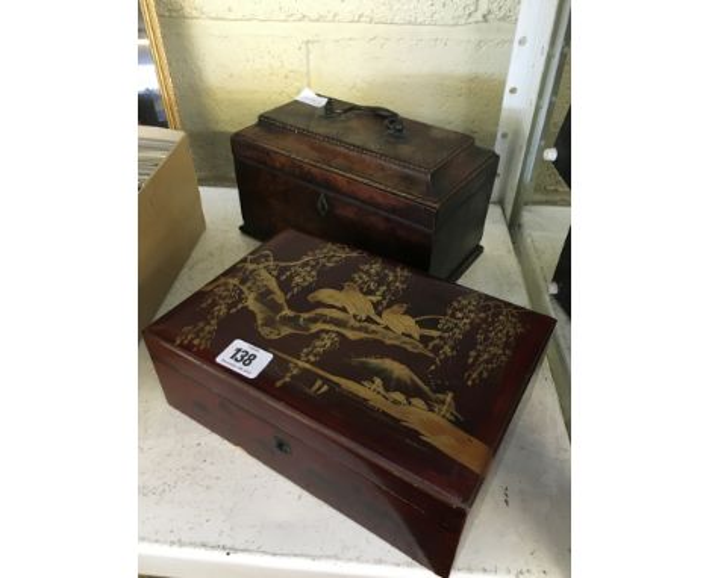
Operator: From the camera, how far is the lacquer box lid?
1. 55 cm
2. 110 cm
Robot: 1.
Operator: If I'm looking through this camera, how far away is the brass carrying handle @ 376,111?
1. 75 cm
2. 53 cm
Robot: 1.
